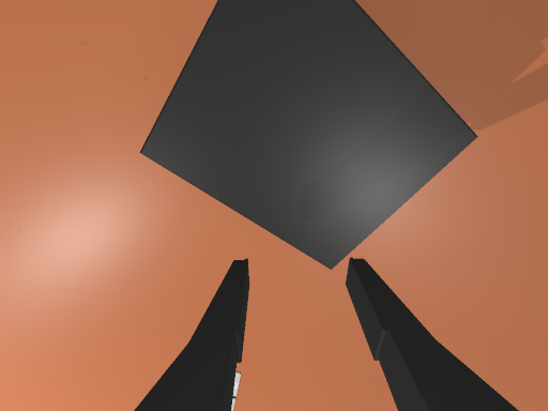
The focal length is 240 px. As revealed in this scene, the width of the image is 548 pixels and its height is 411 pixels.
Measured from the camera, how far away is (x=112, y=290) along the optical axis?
18.2cm

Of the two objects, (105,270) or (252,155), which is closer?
(252,155)

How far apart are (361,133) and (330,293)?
136 millimetres

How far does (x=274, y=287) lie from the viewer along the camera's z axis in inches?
7.28

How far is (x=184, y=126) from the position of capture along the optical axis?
0.091 m

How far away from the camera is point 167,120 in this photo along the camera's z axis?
0.293 feet

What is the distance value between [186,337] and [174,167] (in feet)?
0.570

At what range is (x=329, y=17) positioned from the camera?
0.077 metres

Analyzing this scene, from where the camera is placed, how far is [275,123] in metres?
0.091

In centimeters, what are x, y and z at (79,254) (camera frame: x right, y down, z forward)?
(-13.2, 3.3, 16.6)

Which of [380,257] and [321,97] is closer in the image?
[321,97]

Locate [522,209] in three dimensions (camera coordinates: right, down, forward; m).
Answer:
(0.161, 0.002, 0.159)

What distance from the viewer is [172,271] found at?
175mm

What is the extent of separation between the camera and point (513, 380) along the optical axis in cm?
25.6

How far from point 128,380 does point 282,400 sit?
0.513 feet

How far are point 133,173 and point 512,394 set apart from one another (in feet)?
1.411

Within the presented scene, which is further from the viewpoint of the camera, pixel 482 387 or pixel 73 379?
pixel 73 379
